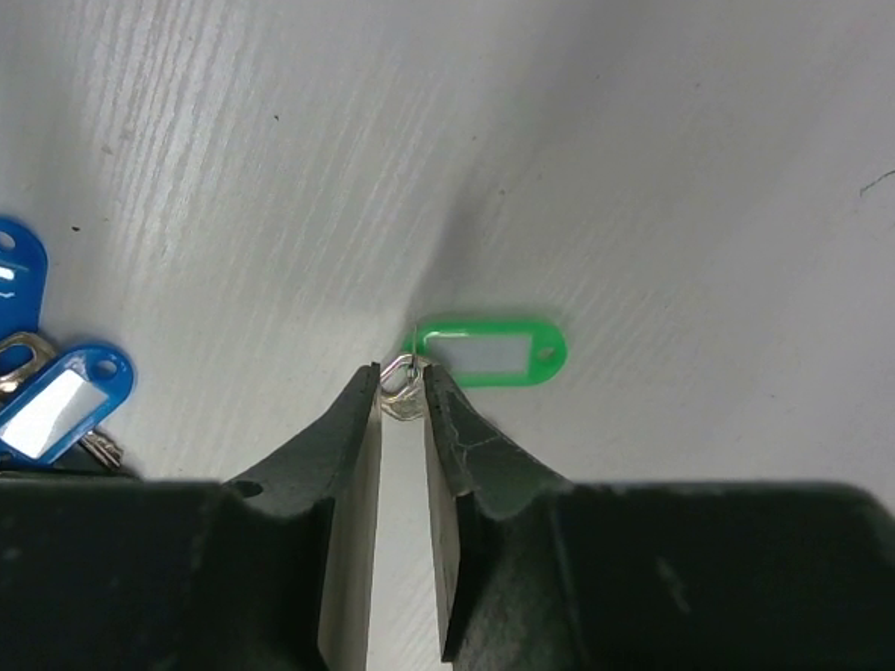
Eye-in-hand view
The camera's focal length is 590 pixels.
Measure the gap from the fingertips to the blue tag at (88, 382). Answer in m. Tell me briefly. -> Looks like 0.095 meters.
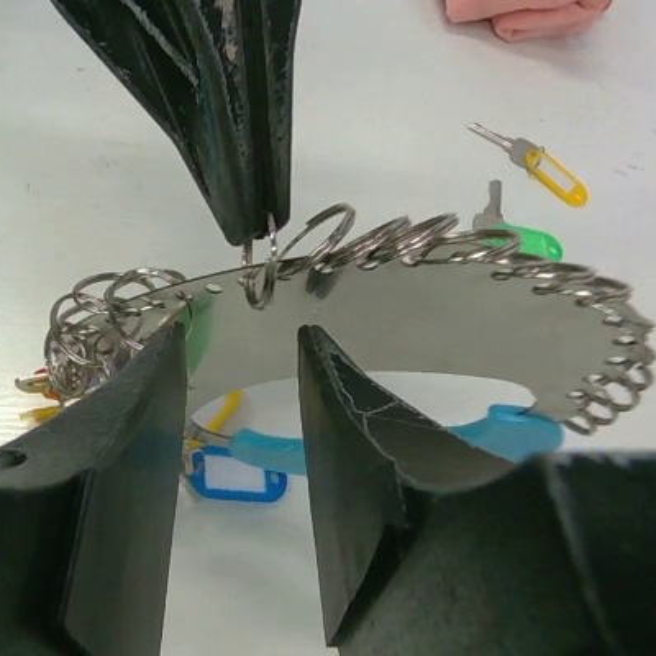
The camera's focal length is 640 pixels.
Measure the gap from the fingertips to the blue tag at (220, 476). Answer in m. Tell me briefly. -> Looks like 0.152 meters.
